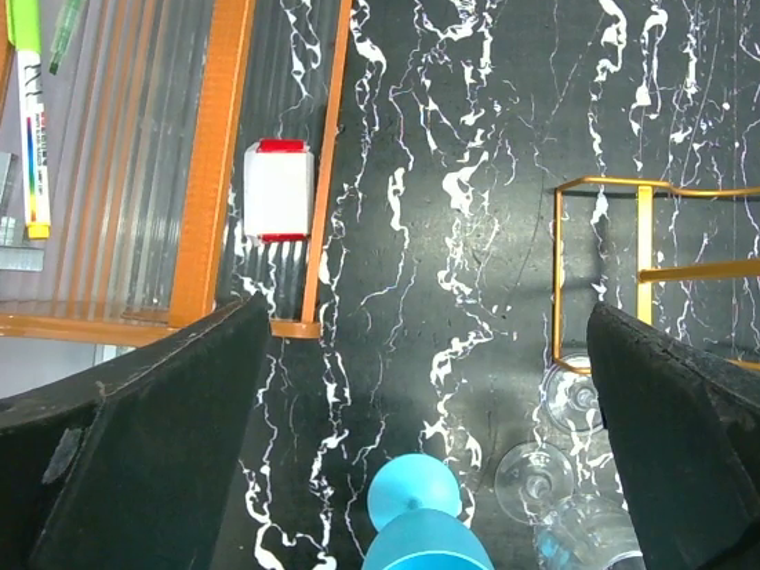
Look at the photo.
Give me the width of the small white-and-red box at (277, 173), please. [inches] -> 2.1in
